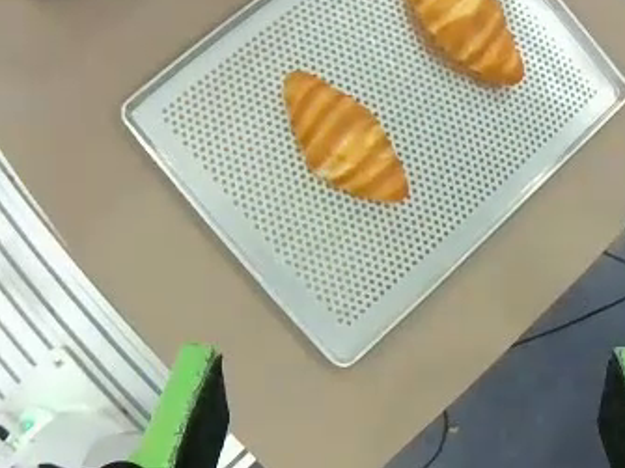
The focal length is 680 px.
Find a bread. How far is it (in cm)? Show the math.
Position in the image: (346, 146)
Endpoints: (309, 74), (372, 201)
Size in the image = sqrt((372 - 309)^2 + (201 - 74)^2) = 142 px
Physical size: about 12.4 cm
Distance from the camera = focal length * physical size / size in the image = 680 * 12.4 / 142 = 59.4 cm
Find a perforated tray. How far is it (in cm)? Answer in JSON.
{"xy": [342, 261], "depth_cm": 60.0}
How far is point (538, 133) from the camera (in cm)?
65.9
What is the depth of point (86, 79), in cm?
56.6
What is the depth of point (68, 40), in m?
0.565
